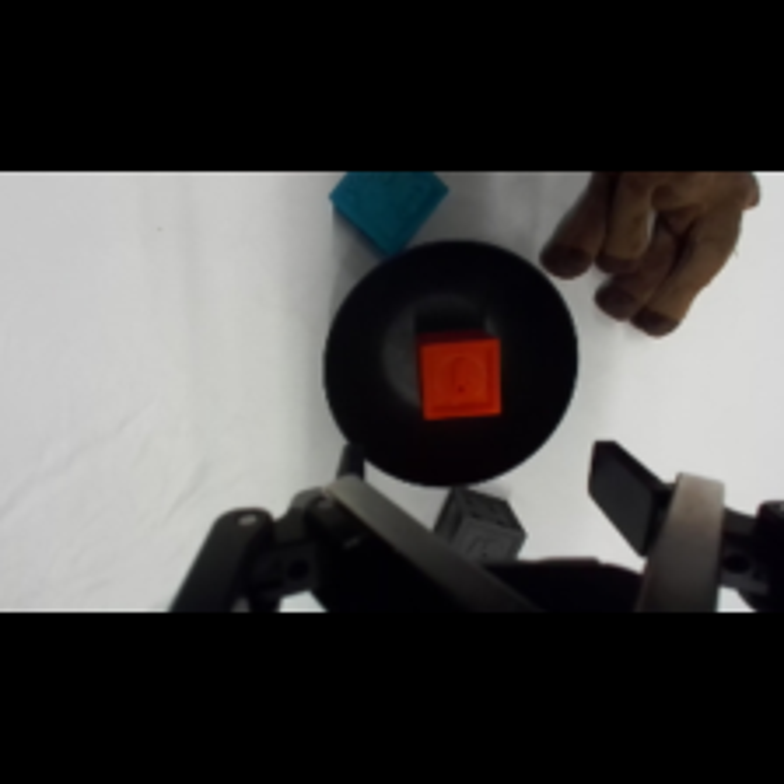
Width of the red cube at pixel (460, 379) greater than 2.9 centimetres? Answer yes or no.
Yes

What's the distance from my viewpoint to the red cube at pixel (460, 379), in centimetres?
Around 30.6 centimetres

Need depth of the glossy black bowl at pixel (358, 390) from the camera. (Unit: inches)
Around 13.1 inches

